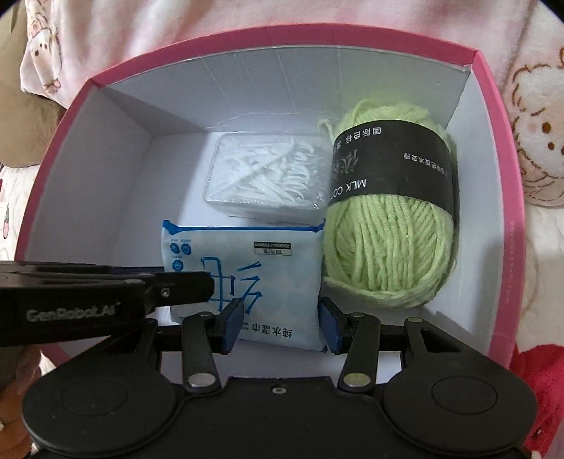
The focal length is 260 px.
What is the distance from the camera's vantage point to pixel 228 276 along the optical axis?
14.8 cm

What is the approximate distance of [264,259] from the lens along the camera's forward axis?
5.31 inches

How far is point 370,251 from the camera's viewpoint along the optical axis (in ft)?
0.364

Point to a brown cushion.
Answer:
(21, 117)

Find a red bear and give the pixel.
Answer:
[539, 381]

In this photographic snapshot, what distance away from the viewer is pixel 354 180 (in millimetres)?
118

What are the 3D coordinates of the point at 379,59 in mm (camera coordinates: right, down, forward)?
(53, -97, 104)

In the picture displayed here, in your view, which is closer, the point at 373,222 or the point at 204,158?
the point at 373,222

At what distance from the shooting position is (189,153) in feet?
0.741

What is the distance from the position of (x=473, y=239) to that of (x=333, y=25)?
12.2cm

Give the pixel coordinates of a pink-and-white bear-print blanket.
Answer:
(536, 141)

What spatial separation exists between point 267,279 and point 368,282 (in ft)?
0.167

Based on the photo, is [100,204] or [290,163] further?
[100,204]

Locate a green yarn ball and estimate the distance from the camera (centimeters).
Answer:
[391,226], 10.6 centimeters

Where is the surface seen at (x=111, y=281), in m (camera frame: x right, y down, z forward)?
(-0.063, 0.014, 0.085)

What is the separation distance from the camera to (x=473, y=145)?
97 mm

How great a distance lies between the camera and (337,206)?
126 millimetres

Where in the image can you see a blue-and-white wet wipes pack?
(247, 268)

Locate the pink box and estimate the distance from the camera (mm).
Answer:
(494, 177), 78 mm

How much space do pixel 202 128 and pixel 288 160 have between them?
105 millimetres

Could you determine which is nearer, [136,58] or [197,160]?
[136,58]

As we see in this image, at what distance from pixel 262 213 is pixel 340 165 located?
0.068 meters

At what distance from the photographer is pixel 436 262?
0.106 metres
